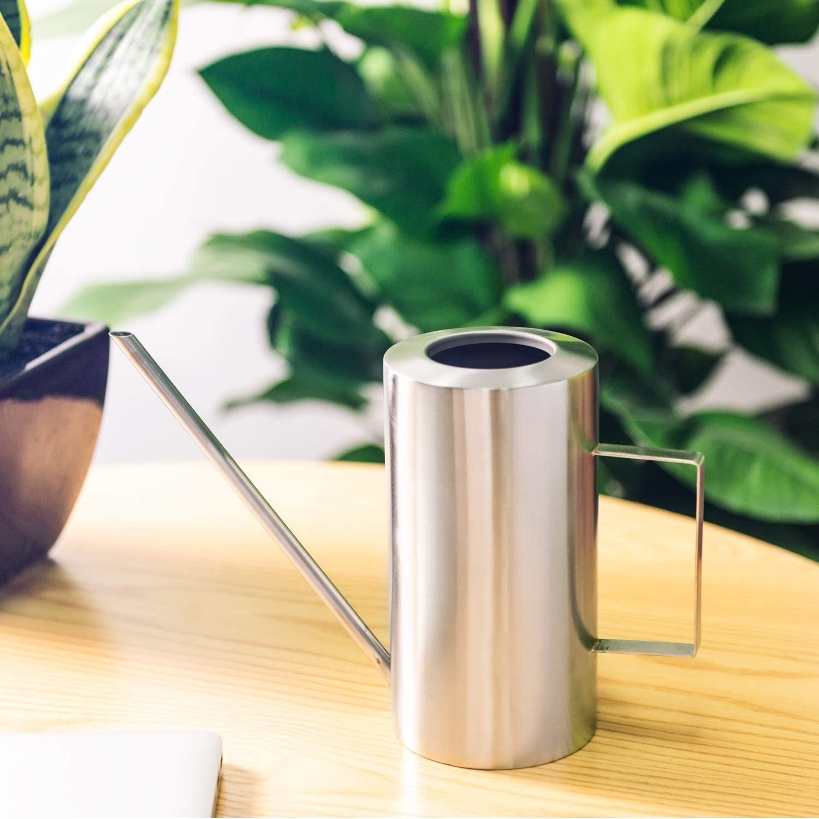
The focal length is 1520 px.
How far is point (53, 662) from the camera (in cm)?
82.2
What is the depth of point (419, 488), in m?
0.678
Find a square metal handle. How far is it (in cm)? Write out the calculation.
Location: (698, 550)
Edge pixels: (662, 655), (665, 450)
Apparent span = sqrt((665 - 662)**2 + (655 - 450)**2) = 205 px
Actual span ~ 9.3 cm
Distance from the camera = focal length * actual span / apparent span = 1520 * 9.3 / 205 = 69.0 cm
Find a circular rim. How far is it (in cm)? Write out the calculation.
Location: (494, 378)
Edge pixels: (384, 360), (595, 358)
Apparent span = sqrt((595 - 384)**2 + (360 - 358)**2) = 211 px
Actual span ~ 9.5 cm
Distance from the camera = focal length * actual span / apparent span = 1520 * 9.5 / 211 = 68.4 cm
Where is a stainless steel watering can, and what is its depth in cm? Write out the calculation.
Location: (480, 540)
Edge pixels: (427, 335), (537, 761)
Apparent span = sqrt((537 - 427)**2 + (761 - 335)**2) = 440 px
Actual span ~ 19.9 cm
Distance from the camera = focal length * actual span / apparent span = 1520 * 19.9 / 440 = 68.7 cm
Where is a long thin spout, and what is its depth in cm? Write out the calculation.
Location: (252, 498)
Edge pixels: (117, 331), (387, 680)
Apparent span = sqrt((387 - 117)**2 + (680 - 331)**2) = 441 px
Actual span ~ 21.1 cm
Distance from the camera = focal length * actual span / apparent span = 1520 * 21.1 / 441 = 72.7 cm
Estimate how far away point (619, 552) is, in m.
0.940
